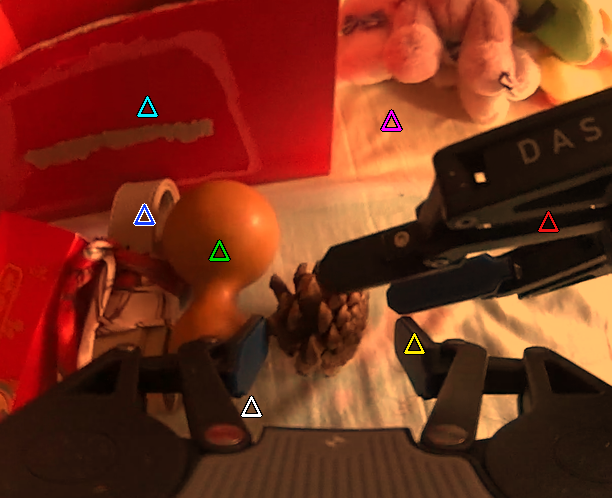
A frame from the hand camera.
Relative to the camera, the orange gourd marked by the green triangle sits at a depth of 6.4 inches.
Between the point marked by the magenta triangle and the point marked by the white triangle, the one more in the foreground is the point marked by the white triangle.
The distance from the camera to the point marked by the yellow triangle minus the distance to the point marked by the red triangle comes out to 0.9 inches.
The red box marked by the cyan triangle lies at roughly 6.5 inches from the camera.
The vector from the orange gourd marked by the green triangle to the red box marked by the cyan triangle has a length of 3.2 inches.
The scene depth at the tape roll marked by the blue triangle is 7.4 inches.
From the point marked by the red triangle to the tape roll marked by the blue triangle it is 7.1 inches.
